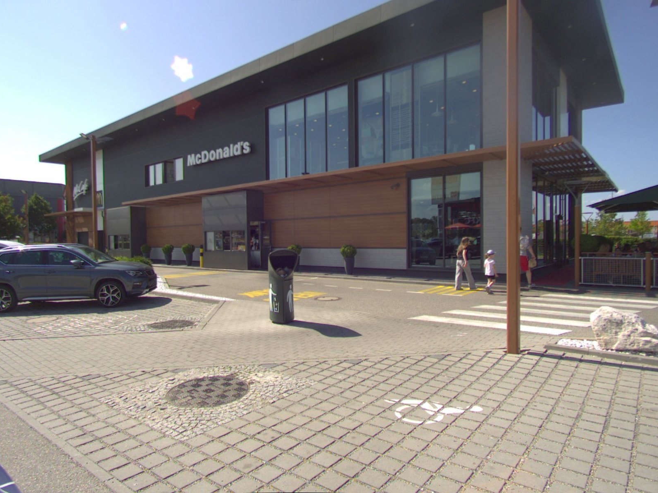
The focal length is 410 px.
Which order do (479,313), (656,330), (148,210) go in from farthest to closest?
1. (148,210)
2. (479,313)
3. (656,330)

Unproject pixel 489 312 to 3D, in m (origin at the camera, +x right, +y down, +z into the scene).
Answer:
(3.25, 1.30, 8.63)

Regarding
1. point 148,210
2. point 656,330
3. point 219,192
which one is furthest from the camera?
point 148,210

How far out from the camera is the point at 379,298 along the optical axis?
11255 mm

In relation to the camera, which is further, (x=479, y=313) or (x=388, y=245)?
(x=388, y=245)

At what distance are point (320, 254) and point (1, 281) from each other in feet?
37.9

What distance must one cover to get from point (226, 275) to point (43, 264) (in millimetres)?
9351

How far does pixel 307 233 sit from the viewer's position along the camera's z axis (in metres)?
18.6

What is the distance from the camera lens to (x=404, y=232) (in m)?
15.8

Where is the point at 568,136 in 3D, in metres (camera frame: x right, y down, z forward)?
(6.22, -2.79, 11.19)

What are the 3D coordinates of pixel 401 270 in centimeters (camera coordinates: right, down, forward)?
(276, 91, 1597)

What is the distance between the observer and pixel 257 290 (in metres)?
13.1

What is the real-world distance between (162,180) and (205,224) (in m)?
7.30

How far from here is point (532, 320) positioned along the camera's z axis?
7.83 metres

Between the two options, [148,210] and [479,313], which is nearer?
[479,313]

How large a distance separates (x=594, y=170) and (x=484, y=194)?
6160mm

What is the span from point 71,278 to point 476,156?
39.6 ft

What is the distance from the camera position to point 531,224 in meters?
14.4

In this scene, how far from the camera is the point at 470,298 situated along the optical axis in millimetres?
10794

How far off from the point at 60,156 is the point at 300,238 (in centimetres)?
2641

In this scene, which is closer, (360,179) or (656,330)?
(656,330)

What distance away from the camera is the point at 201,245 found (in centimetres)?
2354

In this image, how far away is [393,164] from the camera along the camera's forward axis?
14.1m
